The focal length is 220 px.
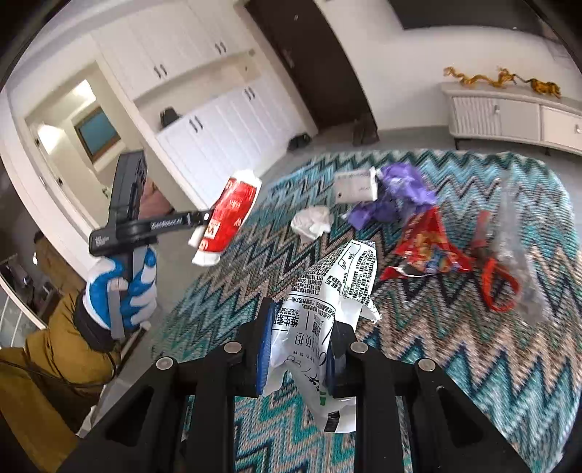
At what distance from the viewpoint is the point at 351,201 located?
24.8 cm

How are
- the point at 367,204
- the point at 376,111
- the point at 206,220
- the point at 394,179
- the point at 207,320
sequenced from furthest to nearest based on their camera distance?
the point at 376,111
the point at 207,320
the point at 367,204
the point at 206,220
the point at 394,179

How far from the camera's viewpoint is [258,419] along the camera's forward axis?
177 mm

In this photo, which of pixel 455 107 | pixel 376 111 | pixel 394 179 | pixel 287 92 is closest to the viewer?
pixel 394 179

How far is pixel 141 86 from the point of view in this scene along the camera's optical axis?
1101 mm

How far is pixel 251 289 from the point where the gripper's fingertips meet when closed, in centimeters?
20.3

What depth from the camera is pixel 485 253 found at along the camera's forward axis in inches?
6.58

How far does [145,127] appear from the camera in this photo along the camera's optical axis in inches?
49.36

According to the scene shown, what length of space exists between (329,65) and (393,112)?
1015 millimetres

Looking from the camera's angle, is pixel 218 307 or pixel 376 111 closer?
pixel 218 307

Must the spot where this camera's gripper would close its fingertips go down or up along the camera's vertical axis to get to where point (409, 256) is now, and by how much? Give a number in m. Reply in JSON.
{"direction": "up", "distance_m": 0.027}

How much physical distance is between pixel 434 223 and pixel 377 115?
1694 mm

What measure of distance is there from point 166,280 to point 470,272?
2020 mm

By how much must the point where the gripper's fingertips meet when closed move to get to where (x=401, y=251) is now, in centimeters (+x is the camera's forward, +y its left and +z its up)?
(7.5, -10.3, 3.2)

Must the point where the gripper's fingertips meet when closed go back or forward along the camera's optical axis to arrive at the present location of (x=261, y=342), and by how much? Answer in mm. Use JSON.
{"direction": "back", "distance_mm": 50}

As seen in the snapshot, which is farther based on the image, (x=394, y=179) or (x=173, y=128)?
(x=173, y=128)

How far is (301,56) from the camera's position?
1.771 metres

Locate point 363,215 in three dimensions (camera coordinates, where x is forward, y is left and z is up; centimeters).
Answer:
(28.6, -9.0, 4.2)

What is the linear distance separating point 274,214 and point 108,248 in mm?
315

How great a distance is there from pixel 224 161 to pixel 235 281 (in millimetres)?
1823

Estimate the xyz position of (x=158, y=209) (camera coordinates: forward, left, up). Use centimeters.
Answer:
(304.1, 215.8, 60.7)

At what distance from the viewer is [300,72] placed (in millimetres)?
1964

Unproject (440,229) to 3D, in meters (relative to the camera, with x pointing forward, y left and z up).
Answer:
(0.176, -0.134, 0.017)

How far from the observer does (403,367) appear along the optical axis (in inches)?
2.68

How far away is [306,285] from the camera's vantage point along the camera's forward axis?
0.371 ft

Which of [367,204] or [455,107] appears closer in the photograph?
[367,204]

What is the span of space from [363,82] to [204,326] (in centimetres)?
176.8
